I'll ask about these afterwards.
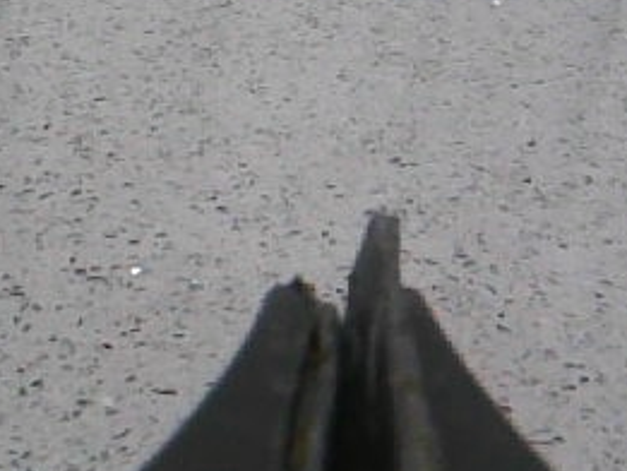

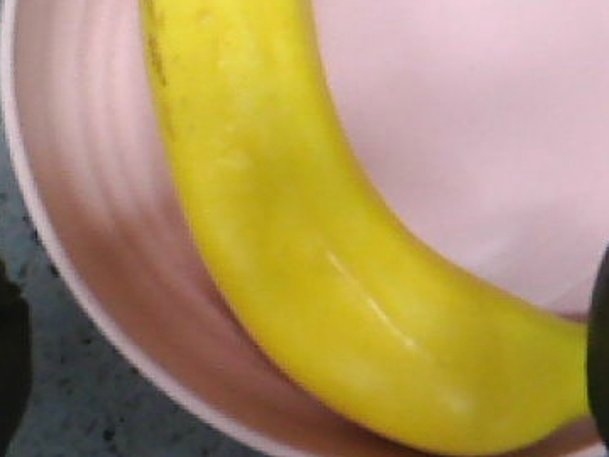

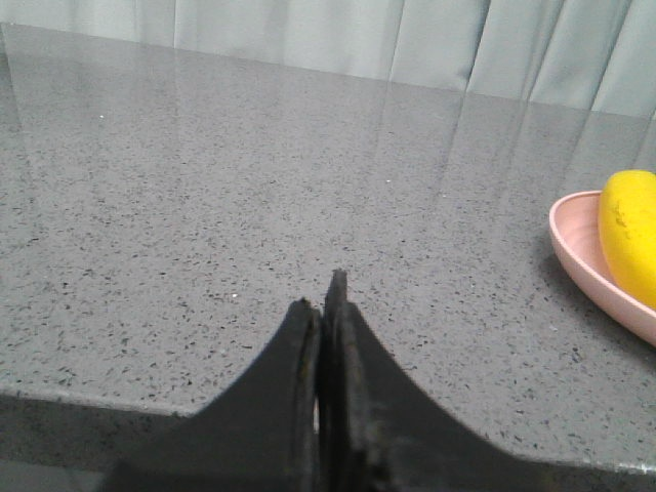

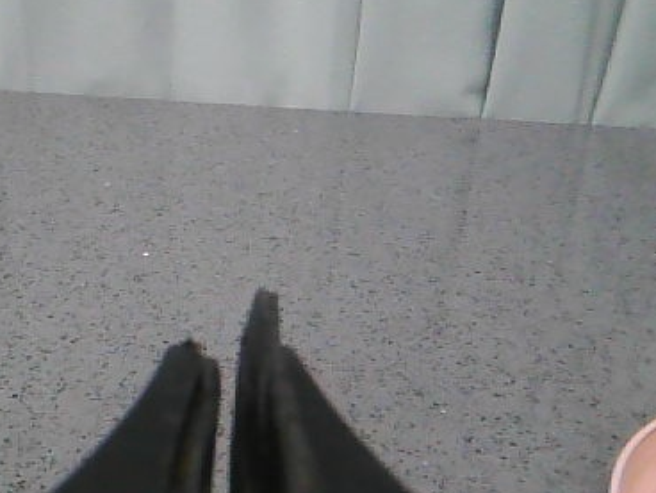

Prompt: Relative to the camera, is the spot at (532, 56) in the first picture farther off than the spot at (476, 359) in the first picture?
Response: Yes.

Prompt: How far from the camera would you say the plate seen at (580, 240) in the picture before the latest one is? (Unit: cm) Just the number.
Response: 32.5

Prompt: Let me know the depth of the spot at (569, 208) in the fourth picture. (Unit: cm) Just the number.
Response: 63.2

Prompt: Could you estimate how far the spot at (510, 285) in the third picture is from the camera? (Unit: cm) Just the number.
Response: 28.2

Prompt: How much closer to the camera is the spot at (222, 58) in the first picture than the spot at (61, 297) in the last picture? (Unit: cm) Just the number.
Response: 14.0

